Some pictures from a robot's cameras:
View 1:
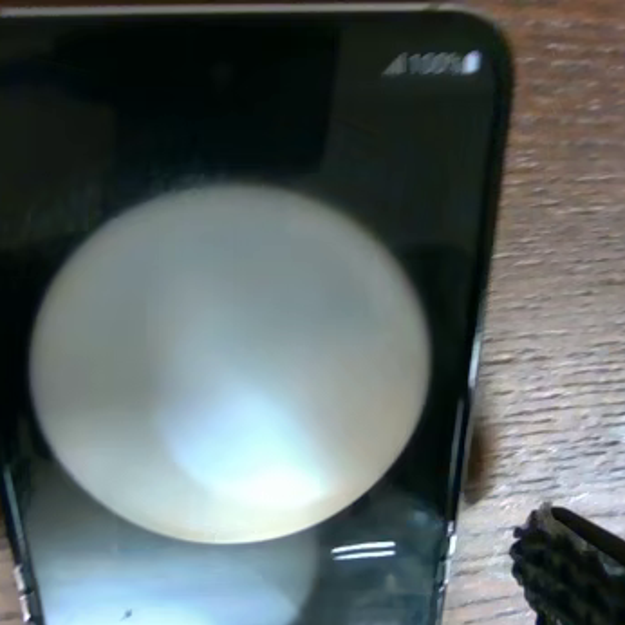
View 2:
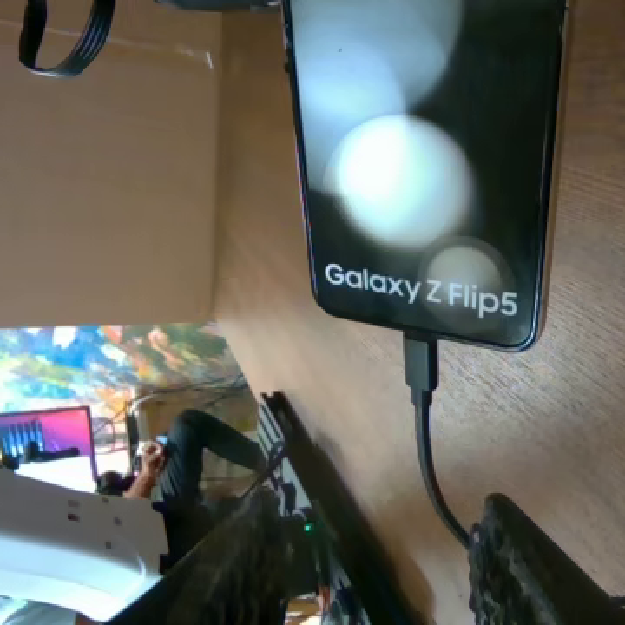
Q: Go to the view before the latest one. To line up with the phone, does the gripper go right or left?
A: Left
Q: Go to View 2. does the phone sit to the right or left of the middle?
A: Right
